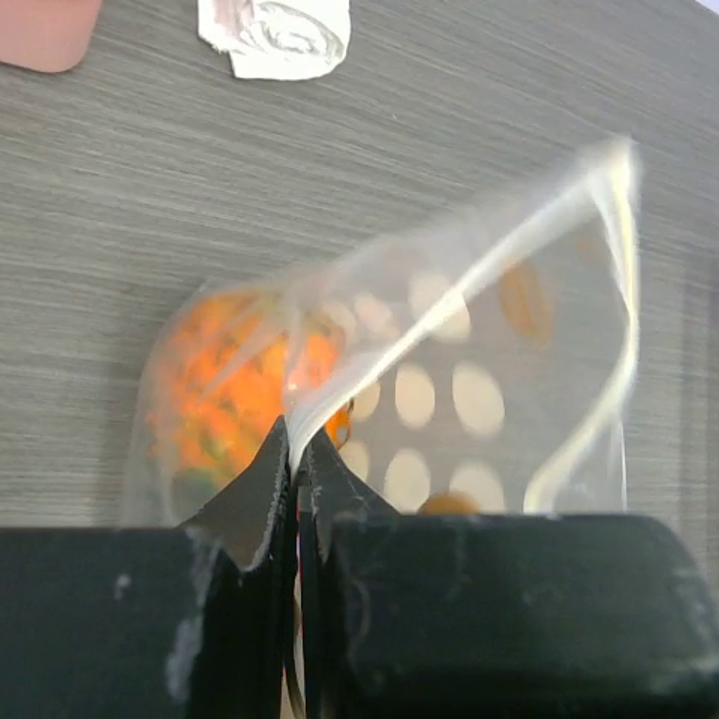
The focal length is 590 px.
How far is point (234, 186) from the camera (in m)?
0.365
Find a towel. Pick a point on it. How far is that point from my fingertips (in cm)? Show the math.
Where the fingertips would meet: at (299, 434), depth ≈ 14.9 cm
Towel: at (273, 38), depth ≈ 35.2 cm
Forward = object depth - fingertip depth = 35.2 - 14.9 = 20.3 cm
Right of the fingertips ≈ -2.1 cm
Down from the fingertips ≈ -21.4 cm
Total distance = sqrt(forward^2 + right^2 + down^2) = sqrt(20.3^2 + (-2.1)^2 + (-21.4)^2) = 29.6 cm
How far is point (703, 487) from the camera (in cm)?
53.9
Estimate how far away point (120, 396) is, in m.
0.320
